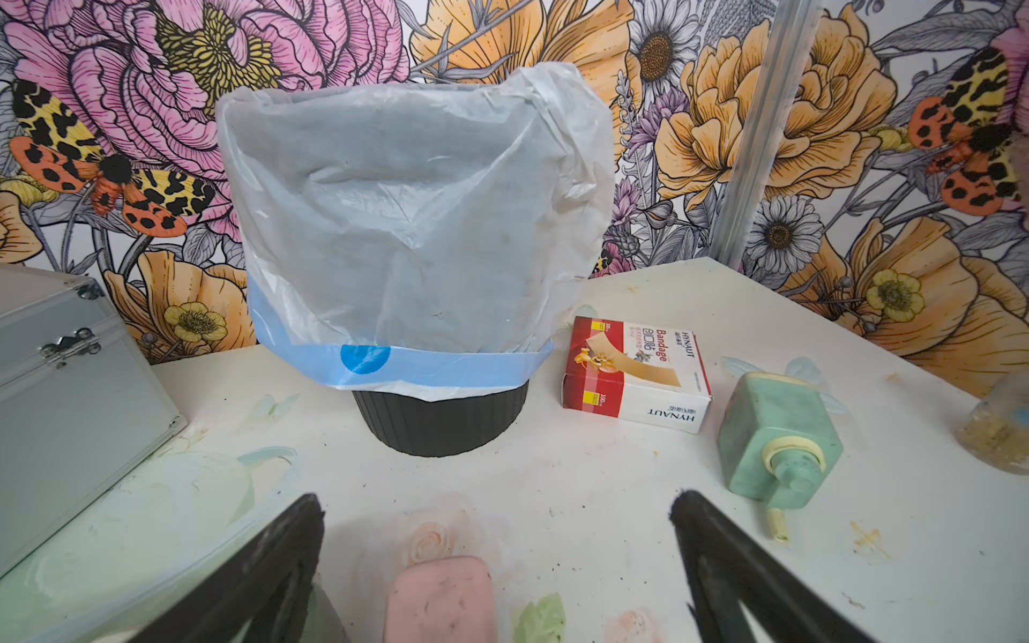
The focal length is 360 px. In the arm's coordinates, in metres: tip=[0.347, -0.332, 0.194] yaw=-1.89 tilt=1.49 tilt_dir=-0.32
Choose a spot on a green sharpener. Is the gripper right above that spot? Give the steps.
Green sharpener: at (780, 447)
Where the gripper would land: below the picture
Offset right in the picture ≈ 0.193 m
Offset up in the picture ≈ 0.115 m
Picture right, in the arm's axes = (cos(yaw), sin(yaw)) = (cos(-1.89), sin(-1.89)) = (-0.314, -0.949)
Picture up, in the arm's axes = (-sin(yaw), cos(yaw)) = (0.949, -0.314)
Move = offset right × picture right + offset up × picture up = 0.193 × (-0.314, -0.949) + 0.115 × (0.949, -0.314) = (0.049, -0.219) m
Target = tip + move = (0.347, -0.332) + (0.049, -0.219) = (0.396, -0.551) m
Distance to move = √(0.049² + (-0.219)²) = 0.224 m
Lined up (within 0.02 m)? 0.224 ≥ 0.02, so no
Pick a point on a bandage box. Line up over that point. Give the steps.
Bandage box: at (634, 369)
Where the gripper would land: below the picture
Offset right in the picture ≈ 0.127 m
Offset up in the picture ≈ 0.224 m
Picture right, in the arm's axes = (cos(yaw), sin(yaw)) = (cos(-1.89), sin(-1.89)) = (-0.314, -0.949)
Picture up, in the arm's axes = (-sin(yaw), cos(yaw)) = (0.949, -0.314)
Move = offset right × picture right + offset up × picture up = 0.127 × (-0.314, -0.949) + 0.224 × (0.949, -0.314) = (0.173, -0.191) m
Target = tip + move = (0.347, -0.332) + (0.173, -0.191) = (0.520, -0.523) m
Distance to move = √(0.173² + (-0.191)²) = 0.258 m
Lined up to begin with (within 0.02 m)? 0.258 ≥ 0.02, so no
